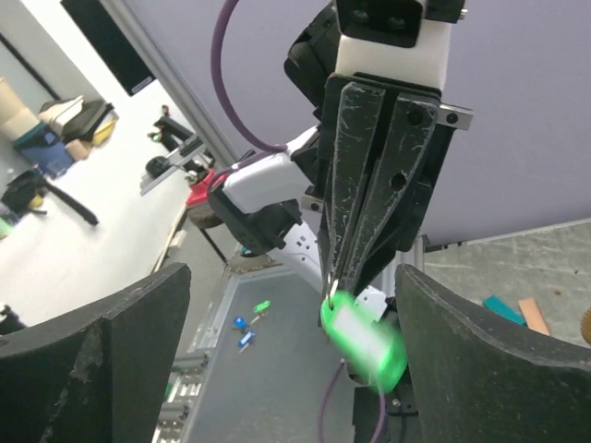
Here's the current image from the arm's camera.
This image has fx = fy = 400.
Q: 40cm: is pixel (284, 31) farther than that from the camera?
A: yes
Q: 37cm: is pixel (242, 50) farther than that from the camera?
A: yes
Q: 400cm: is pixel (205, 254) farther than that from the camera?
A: no
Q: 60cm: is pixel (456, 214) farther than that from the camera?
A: yes
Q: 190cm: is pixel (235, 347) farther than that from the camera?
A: no
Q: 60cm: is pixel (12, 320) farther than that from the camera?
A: yes
